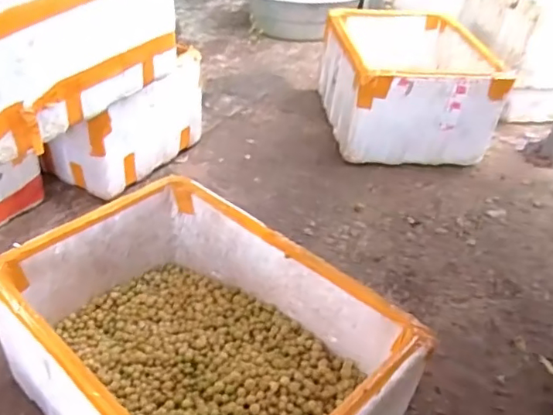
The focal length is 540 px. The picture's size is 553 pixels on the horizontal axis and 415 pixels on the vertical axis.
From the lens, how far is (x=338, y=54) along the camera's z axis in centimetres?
177.7

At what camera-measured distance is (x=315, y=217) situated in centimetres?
146.8

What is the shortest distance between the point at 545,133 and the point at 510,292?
0.78 meters

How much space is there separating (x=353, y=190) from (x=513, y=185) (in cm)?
46.3

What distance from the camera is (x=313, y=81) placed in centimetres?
205.0

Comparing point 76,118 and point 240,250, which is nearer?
point 240,250

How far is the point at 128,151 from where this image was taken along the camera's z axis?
138.3cm

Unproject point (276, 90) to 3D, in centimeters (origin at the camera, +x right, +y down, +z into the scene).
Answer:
(-1.0, -42.1, 199.2)

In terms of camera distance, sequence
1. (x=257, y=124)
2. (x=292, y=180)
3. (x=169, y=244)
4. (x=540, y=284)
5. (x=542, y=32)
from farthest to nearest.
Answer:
1. (x=542, y=32)
2. (x=257, y=124)
3. (x=292, y=180)
4. (x=540, y=284)
5. (x=169, y=244)

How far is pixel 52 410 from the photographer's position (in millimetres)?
829

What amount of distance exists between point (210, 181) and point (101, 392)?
0.96 m

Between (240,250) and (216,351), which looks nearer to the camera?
(216,351)

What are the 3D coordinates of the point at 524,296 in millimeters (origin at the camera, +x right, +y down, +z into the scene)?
(557, 205, 1304)

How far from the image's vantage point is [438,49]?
1.92m

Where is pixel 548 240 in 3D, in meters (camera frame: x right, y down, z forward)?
(0.681, 0.087, 1.470)

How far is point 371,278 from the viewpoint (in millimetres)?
1327

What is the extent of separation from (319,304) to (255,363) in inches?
5.86

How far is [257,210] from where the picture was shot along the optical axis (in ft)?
4.79

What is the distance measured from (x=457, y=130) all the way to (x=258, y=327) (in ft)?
3.17

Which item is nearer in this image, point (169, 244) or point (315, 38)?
point (169, 244)

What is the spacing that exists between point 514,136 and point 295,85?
0.75m

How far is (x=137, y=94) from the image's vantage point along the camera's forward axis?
1.30 metres

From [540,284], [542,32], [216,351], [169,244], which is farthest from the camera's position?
[542,32]
